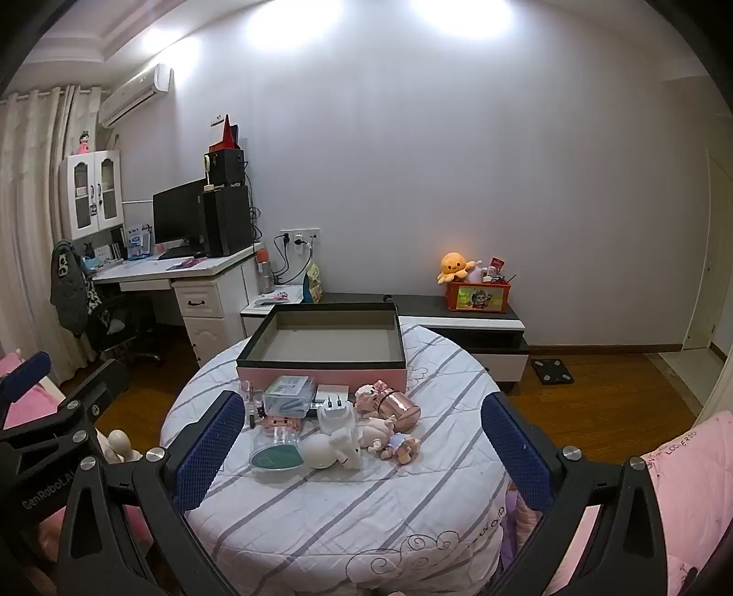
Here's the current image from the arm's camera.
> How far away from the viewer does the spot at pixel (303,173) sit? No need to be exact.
Around 142cm
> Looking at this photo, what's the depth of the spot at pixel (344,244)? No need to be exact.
Around 156cm
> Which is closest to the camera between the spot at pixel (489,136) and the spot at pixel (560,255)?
The spot at pixel (489,136)
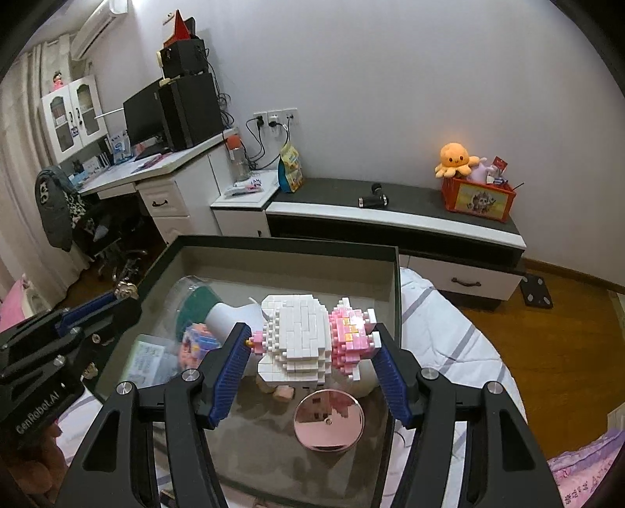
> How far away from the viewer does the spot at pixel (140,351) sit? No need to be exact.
Around 19cm
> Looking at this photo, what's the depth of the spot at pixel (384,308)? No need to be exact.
Around 24cm
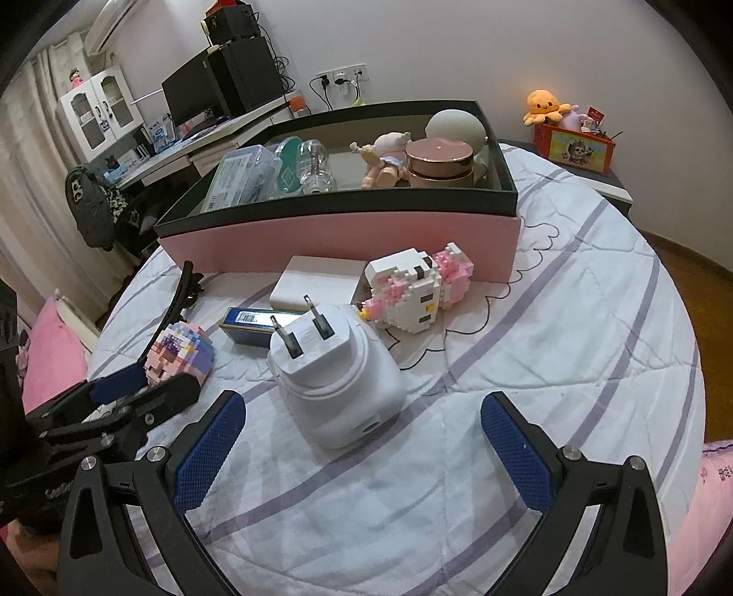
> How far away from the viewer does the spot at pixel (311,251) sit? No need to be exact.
Around 17cm
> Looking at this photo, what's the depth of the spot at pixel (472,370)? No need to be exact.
Around 12cm
